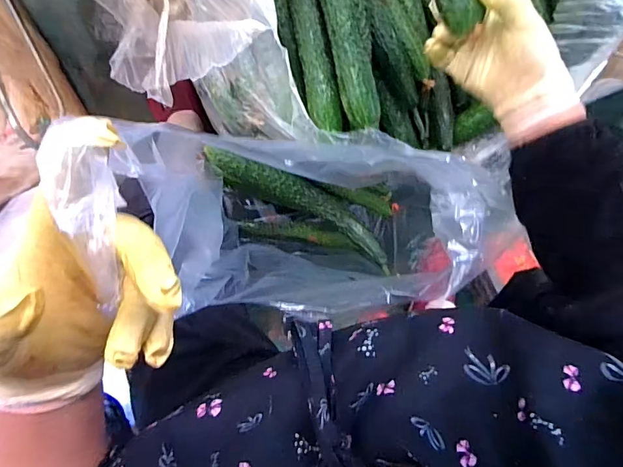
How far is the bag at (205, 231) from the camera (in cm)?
47.6
